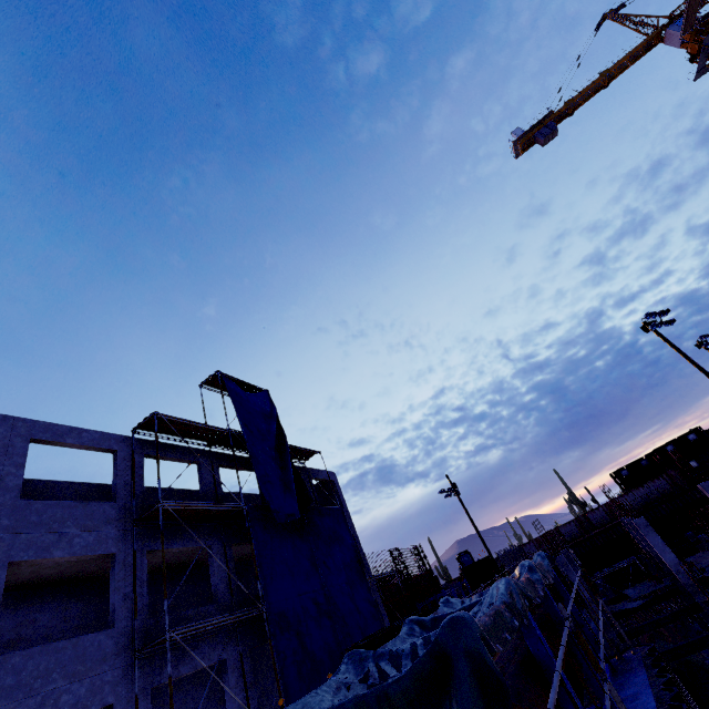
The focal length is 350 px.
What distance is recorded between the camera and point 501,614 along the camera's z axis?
3.15 metres

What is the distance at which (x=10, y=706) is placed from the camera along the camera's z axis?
335 inches

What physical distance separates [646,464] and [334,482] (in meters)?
47.9

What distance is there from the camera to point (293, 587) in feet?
50.2

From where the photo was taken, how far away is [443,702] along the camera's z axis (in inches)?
88.9

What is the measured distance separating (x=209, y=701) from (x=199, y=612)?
19.1 feet

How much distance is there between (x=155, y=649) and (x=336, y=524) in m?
10.6

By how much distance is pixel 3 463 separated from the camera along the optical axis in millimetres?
11219

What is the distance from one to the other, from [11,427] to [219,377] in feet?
32.1

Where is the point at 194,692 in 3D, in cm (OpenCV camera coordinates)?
(-684, 1445, 1514)

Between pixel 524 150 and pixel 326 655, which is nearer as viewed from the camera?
pixel 326 655

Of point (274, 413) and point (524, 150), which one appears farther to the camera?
point (524, 150)

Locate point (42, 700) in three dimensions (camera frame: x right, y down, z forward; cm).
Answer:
(-788, 874, 895)

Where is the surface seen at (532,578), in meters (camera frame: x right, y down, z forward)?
(2.48, 3.13, 4.94)

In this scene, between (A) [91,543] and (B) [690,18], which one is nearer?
(A) [91,543]

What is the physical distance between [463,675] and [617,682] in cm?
547

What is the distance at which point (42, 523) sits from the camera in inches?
437

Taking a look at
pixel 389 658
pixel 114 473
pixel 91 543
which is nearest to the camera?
pixel 389 658

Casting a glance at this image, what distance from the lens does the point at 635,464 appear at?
164 feet

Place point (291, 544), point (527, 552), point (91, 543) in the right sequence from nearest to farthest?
point (91, 543) → point (291, 544) → point (527, 552)

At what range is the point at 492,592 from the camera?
3.80m

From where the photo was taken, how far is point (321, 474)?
26.1 meters

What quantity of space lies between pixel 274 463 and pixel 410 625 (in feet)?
47.3
